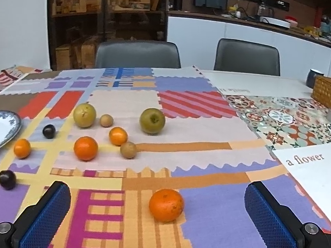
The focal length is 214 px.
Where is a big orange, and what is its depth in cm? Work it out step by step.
Position in the image: (166, 205)
Opposite edges: (148, 207), (184, 203)
Span in pixels = √((184 - 148)² + (207 - 203)²) = 36 px
Physical span ≈ 4.0 cm
Depth = focal length · physical span / span in pixels = 214 · 4.0 / 36 = 23.8 cm
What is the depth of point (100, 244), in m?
0.20
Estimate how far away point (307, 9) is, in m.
1.57
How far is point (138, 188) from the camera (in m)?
0.28
